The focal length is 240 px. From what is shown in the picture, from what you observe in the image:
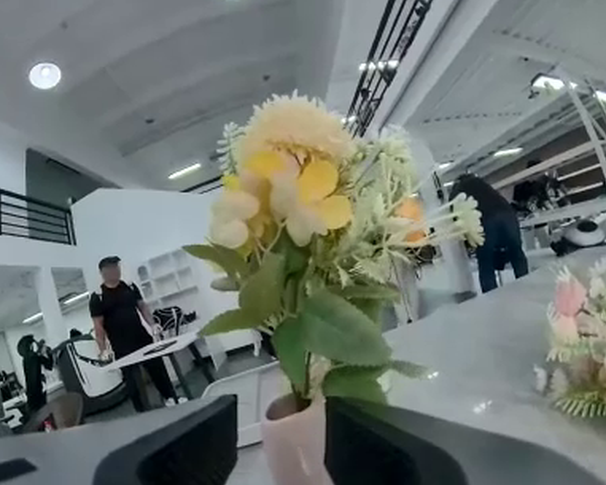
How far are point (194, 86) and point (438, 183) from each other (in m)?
4.595

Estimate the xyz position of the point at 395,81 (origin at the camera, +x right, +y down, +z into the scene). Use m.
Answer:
(1.112, -1.929, 2.596)

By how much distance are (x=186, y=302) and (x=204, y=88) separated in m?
4.154

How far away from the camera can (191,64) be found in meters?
3.598

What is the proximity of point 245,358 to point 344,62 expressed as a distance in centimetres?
542.4

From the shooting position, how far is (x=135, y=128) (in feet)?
14.425

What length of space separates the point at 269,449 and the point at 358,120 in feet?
15.998

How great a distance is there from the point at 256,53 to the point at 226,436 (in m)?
5.296

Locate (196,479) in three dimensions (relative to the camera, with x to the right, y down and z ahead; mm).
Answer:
(-34, 78, 52)

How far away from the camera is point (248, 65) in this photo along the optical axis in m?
4.127

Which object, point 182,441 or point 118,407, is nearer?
point 182,441

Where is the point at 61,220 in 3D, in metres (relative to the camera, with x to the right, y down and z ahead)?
(-4.252, -0.545, 3.117)

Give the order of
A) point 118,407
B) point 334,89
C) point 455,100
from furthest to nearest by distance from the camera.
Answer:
point 334,89 → point 455,100 → point 118,407

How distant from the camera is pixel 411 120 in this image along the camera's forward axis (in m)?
2.865

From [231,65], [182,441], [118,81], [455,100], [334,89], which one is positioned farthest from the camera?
[334,89]

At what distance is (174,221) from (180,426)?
380.6 centimetres

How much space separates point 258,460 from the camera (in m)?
0.212

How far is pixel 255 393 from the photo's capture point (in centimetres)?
37.5

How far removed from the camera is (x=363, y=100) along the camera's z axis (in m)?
3.839

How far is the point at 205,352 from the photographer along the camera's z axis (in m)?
2.972

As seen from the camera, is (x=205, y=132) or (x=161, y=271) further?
(x=205, y=132)

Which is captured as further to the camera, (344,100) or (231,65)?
(344,100)

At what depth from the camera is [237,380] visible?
44.4 cm
